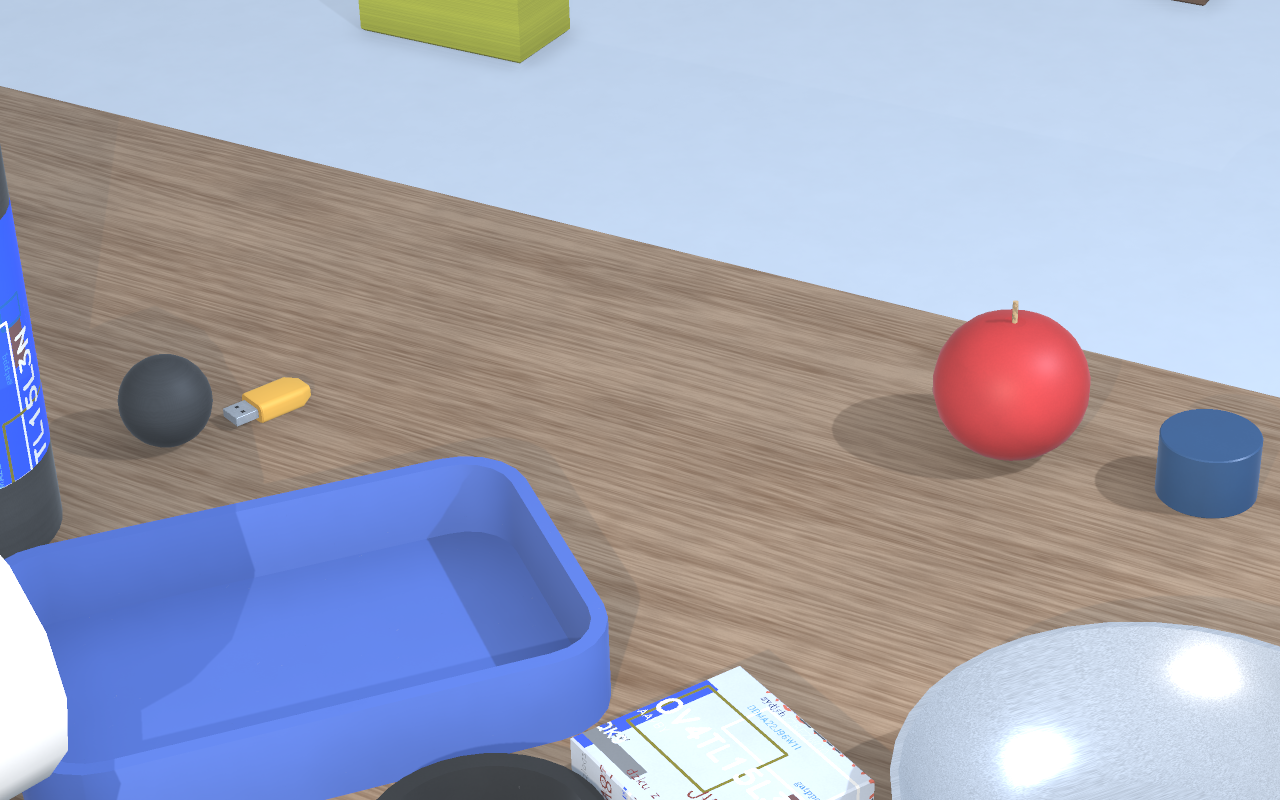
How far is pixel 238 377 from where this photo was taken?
125.6cm

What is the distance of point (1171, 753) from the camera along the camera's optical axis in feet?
3.20

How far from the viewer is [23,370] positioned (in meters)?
1.10

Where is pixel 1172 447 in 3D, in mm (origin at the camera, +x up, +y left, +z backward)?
(-20, -229, -1125)

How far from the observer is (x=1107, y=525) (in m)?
1.13

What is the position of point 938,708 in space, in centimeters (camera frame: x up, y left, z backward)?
(-11.2, -10.9, -95.4)

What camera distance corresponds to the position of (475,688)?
0.98 metres

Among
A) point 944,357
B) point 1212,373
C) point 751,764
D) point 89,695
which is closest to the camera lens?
point 751,764

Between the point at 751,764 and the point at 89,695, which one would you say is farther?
the point at 89,695

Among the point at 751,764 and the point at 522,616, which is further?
the point at 522,616

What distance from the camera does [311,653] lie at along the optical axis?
41.70 inches

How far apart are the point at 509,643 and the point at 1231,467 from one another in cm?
31.8

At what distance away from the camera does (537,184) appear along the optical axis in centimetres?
327.3

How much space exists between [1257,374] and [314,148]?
4.120 feet

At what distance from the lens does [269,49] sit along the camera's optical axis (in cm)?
365.8

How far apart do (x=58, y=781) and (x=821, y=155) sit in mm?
2457

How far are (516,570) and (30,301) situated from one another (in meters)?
0.36
